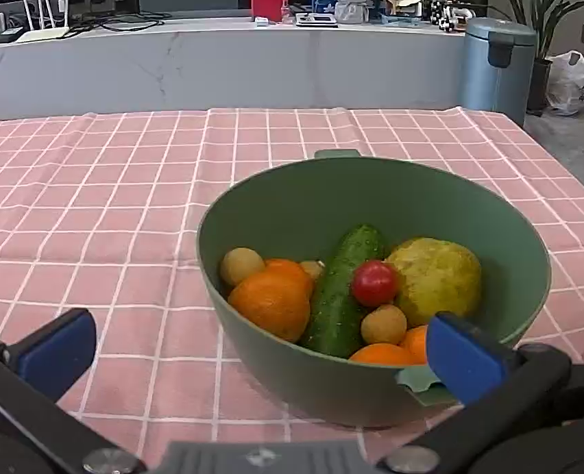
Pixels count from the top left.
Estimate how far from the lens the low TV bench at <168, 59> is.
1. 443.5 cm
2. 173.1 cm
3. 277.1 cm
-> 2. 173.1 cm
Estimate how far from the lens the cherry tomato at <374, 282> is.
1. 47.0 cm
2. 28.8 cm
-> 2. 28.8 cm
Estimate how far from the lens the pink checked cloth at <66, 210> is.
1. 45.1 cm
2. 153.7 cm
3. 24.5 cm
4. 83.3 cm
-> 1. 45.1 cm
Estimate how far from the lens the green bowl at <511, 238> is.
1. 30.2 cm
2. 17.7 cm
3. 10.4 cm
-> 1. 30.2 cm
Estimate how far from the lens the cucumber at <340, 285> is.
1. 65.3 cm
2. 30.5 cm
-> 2. 30.5 cm
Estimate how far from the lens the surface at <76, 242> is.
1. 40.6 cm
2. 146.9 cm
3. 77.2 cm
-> 1. 40.6 cm
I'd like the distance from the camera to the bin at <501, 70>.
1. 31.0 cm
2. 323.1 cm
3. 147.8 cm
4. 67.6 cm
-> 3. 147.8 cm
